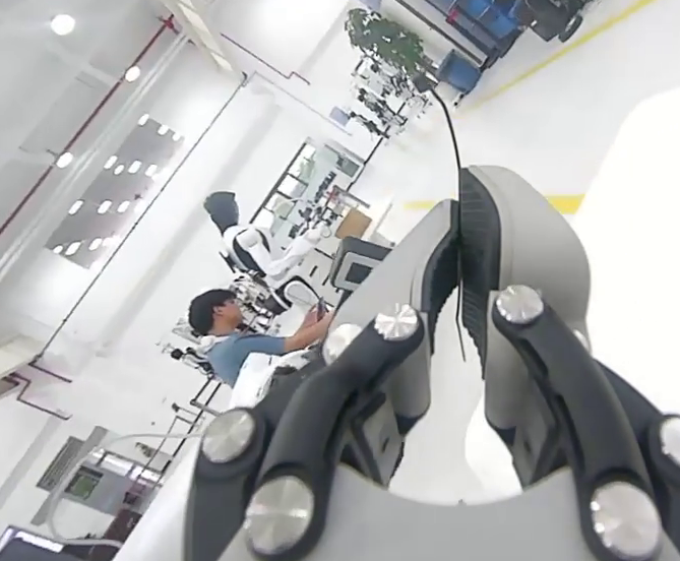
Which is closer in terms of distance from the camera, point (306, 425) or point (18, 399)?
point (306, 425)

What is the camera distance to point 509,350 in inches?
3.22

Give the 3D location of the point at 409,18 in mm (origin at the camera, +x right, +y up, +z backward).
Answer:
(785, 3102, -4901)

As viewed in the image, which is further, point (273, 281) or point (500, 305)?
point (273, 281)

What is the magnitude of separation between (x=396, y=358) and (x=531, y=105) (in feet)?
11.973

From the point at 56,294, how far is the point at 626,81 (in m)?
7.806

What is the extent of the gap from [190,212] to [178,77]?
6.878 feet

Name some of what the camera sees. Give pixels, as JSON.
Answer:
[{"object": "thin black zip tie", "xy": [450, 129]}]

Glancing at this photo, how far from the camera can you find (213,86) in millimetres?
7372

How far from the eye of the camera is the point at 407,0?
4.614 m

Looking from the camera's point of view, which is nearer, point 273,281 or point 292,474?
point 292,474

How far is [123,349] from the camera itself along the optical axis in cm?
775.1

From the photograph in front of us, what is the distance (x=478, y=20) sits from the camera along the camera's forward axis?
441.6cm

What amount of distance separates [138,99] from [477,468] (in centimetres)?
799.0

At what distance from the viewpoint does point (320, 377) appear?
84 millimetres

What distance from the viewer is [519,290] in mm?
84

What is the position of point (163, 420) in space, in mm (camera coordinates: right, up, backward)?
(-2324, -1859, -7801)

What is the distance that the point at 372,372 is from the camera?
83 mm
